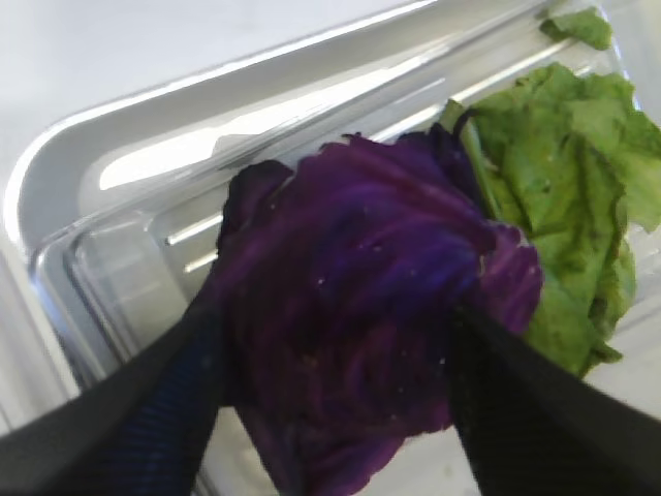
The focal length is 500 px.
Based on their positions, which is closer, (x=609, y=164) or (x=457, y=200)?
(x=457, y=200)

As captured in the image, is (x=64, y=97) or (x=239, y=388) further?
(x=64, y=97)

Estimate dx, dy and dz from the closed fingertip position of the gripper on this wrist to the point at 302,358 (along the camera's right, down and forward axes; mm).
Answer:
(-9, 6, 10)

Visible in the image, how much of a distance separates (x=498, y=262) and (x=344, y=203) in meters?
0.051

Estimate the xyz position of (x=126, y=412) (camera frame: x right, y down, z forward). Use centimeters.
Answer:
(-2.9, 2.7, 7.3)

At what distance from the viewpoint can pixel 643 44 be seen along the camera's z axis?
0.607ft

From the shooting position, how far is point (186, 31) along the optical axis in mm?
170

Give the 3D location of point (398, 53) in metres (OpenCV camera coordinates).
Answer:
(0.023, -0.060, 0.178)

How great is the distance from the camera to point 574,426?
0.223 ft

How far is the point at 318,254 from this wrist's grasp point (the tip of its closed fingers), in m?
0.023

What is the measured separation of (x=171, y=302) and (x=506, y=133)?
13.1 centimetres

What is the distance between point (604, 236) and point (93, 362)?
0.183m

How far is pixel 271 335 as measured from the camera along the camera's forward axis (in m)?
0.132

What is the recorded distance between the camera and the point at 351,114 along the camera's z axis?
0.179 m

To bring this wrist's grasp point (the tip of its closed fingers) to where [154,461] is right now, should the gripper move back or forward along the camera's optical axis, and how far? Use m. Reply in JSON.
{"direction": "back", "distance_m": 0.042}

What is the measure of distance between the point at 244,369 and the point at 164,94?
3.77 inches

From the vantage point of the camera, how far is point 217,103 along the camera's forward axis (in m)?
0.174

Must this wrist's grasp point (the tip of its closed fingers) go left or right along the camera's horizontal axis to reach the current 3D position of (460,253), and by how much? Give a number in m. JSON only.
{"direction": "right", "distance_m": 0.034}

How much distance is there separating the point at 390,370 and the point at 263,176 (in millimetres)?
67

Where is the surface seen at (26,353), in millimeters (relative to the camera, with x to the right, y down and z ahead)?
(-106, 45, 177)

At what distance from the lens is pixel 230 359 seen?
13.6cm

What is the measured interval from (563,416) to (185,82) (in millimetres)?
149

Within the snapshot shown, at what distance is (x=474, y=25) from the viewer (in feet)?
0.587

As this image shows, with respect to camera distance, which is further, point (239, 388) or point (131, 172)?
point (131, 172)

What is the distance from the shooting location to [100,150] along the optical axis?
0.561 ft

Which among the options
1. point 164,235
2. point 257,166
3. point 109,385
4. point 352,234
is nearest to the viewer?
point 109,385

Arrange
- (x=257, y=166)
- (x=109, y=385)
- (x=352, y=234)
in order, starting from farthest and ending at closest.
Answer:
(x=257, y=166) → (x=352, y=234) → (x=109, y=385)
